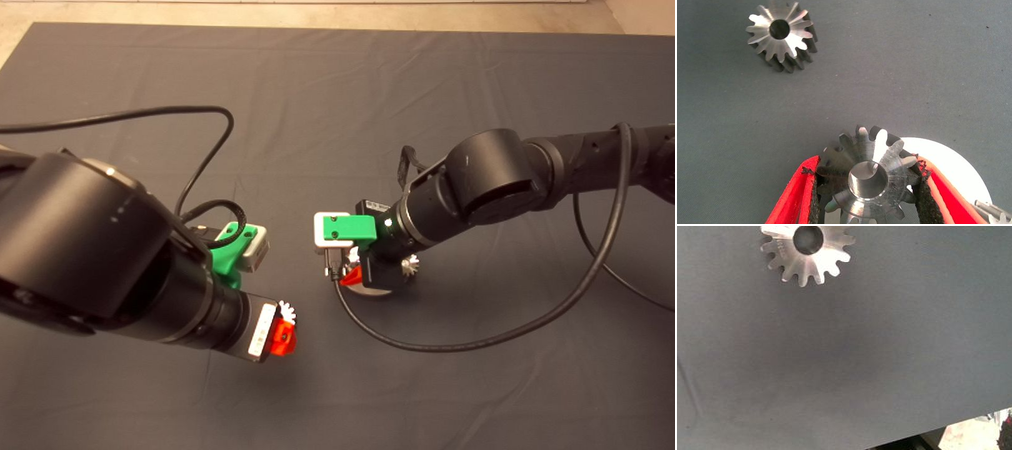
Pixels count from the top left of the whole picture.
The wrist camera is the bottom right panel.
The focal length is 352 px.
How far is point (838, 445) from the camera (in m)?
0.285
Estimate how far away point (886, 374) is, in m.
0.265
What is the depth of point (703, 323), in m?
0.233
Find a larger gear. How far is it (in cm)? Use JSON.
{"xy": [808, 239], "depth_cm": 19.2}
